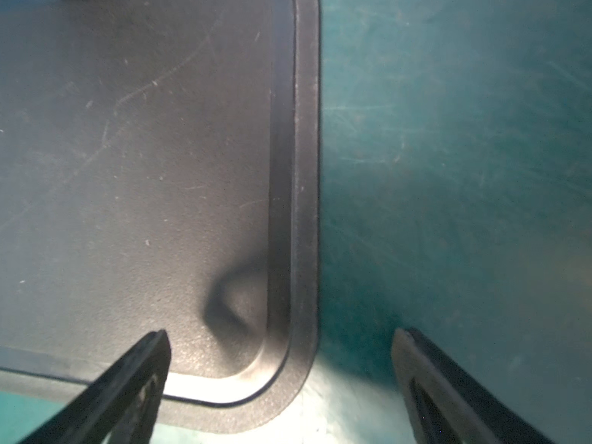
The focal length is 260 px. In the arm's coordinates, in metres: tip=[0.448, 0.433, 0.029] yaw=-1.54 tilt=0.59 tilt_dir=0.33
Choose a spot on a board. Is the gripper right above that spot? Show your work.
Board: pixel (107, 165)
Going straight down, the gripper lands at: (290, 345)
Gap right in the picture ≈ -0.090 m
Gap up in the picture ≈ 0.073 m
Picture right, in the arm's axes = (cos(yaw), sin(yaw)) = (cos(-1.54), sin(-1.54)) = (0.031, -1.000)
Picture up, in the arm's axes = (-sin(yaw), cos(yaw)) = (1.000, 0.031)
Move = gap right · picture right + gap up · picture up = -0.090 · (0.031, -1.000) + 0.073 · (1.000, 0.031) = (0.070, 0.092) m
New position = tip + move = (0.448, 0.433) + (0.070, 0.092) = (0.518, 0.525) m
Distance to move = √(0.070² + 0.092²) = 0.116 m
Lined up (within 0.02 m)? 0.116 ≥ 0.02, so no
